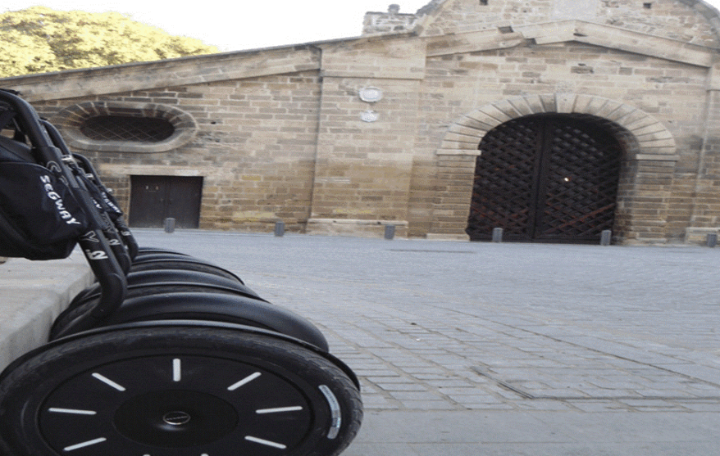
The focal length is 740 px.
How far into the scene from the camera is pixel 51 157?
6.62 ft

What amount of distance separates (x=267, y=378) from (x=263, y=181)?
63.0 ft

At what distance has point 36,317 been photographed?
241 cm

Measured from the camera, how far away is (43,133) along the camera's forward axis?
80.7 inches

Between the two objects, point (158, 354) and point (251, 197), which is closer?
point (158, 354)

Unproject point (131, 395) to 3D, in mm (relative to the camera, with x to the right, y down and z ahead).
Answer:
(-563, 415, 1797)

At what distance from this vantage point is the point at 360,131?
2081 cm

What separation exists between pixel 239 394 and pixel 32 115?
1.00 m

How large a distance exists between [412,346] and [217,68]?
55.7 ft

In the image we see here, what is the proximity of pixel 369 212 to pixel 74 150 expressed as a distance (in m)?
8.07

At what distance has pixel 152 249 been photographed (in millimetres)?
4062

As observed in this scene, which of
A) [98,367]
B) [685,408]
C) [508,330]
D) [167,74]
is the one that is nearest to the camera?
[98,367]

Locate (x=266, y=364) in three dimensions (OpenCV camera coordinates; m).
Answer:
(-0.23, 0.34, 1.81)

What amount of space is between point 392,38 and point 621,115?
277 inches

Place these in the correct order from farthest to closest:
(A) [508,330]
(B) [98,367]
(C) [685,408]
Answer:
(A) [508,330]
(C) [685,408]
(B) [98,367]

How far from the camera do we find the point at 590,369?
4.10 metres

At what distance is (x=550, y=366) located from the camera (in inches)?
163

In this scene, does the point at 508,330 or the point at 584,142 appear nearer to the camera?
the point at 508,330

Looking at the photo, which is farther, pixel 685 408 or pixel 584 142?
pixel 584 142

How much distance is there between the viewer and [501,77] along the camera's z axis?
21.7 meters

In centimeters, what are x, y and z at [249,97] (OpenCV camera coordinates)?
(-308, -366, 2052)

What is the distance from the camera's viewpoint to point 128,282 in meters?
2.74

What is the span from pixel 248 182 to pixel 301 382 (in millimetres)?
19167
